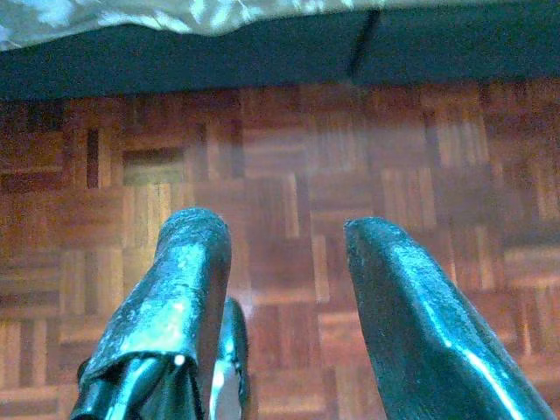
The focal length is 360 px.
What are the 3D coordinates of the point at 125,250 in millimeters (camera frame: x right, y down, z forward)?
(-325, 94, 742)

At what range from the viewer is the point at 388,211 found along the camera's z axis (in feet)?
2.499

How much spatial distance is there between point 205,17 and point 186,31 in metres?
0.041

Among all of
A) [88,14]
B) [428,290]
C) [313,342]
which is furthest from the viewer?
[313,342]

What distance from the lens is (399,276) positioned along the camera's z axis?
6.8 cm

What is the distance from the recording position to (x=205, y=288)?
6.5 centimetres

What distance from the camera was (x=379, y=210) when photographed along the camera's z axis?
0.760 meters

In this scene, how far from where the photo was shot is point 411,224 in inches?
29.97

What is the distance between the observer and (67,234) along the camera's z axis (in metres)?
0.732

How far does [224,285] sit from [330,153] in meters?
0.706

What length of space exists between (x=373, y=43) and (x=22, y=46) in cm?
57.4

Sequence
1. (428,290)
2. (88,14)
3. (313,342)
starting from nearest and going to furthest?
(428,290)
(88,14)
(313,342)

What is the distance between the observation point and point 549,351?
0.744 meters

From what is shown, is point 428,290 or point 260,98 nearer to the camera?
point 428,290

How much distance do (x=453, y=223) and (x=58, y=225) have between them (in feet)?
2.768

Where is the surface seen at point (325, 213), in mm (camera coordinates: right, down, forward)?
(98, 16, 761)

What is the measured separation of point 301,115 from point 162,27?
329 millimetres

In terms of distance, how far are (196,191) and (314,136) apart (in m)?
0.279

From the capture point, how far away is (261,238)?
0.738 metres

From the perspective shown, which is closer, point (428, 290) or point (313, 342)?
point (428, 290)

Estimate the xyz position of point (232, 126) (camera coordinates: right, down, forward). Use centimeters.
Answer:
(-10.1, -17.2, 75.6)

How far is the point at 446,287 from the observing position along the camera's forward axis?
0.216ft
